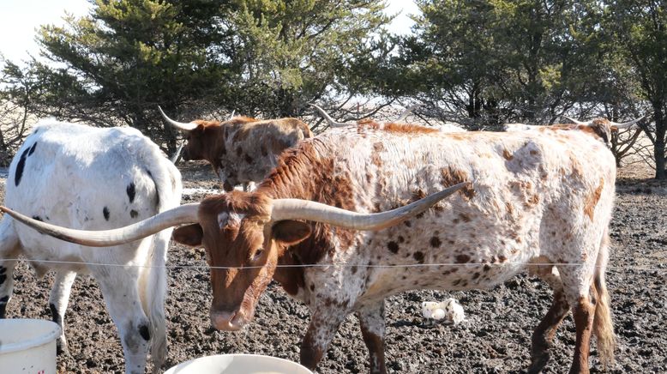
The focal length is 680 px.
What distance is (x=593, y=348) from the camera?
5348mm

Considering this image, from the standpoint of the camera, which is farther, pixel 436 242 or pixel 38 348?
pixel 436 242

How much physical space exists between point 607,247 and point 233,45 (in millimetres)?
17233

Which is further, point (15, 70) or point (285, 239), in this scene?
point (15, 70)

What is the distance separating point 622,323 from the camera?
19.2 feet

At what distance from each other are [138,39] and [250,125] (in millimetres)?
10362

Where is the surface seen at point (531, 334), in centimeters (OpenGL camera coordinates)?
(166, -123, -570)

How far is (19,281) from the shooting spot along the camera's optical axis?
23.1 ft

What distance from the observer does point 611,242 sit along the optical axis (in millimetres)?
9195

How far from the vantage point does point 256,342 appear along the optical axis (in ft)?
17.7

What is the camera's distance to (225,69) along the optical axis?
19.9 metres

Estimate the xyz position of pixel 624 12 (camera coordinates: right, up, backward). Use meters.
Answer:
(7.54, 4.52, -17.58)

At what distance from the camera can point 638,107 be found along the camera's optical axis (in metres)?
18.2

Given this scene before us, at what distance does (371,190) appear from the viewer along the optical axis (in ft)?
13.3

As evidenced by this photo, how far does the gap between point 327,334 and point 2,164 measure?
1719 centimetres

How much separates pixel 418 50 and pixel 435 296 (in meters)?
15.0

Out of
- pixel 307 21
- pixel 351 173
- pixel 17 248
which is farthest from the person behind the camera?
pixel 307 21

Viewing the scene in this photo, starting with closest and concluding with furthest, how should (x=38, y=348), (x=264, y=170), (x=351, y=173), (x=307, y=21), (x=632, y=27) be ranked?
(x=38, y=348), (x=351, y=173), (x=264, y=170), (x=632, y=27), (x=307, y=21)

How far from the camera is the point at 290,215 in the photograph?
3.47 metres

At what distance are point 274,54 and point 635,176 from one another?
33.9 feet

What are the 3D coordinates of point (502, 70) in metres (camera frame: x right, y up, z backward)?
(4.80, 3.29, -19.23)

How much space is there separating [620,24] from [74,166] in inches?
652

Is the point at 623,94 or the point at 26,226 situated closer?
the point at 26,226
